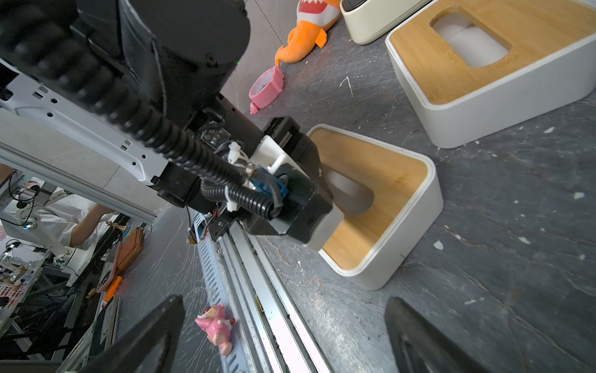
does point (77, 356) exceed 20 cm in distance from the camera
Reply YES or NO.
YES
